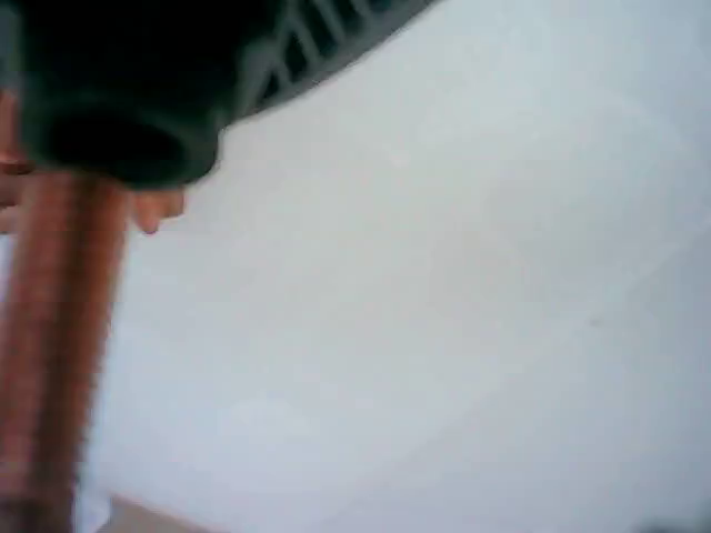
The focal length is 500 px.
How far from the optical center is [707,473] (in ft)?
0.70

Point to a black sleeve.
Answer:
(111, 99)
